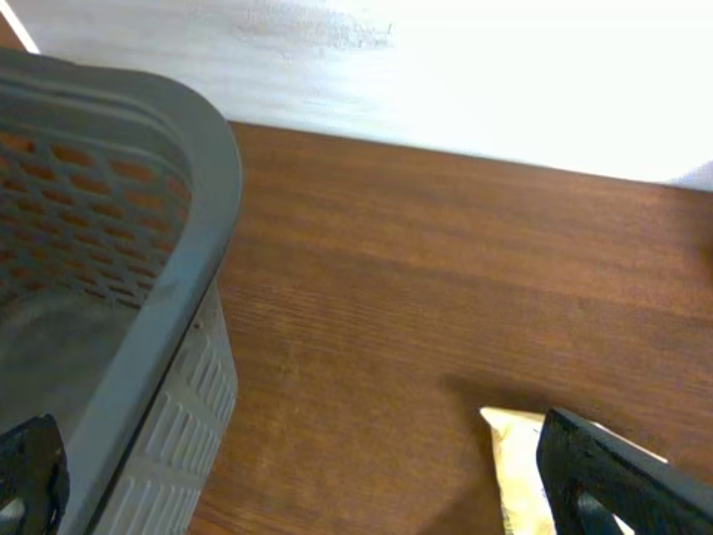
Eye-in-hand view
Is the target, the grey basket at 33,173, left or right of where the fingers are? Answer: left
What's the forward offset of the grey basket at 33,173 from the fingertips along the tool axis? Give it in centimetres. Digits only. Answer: 21.5
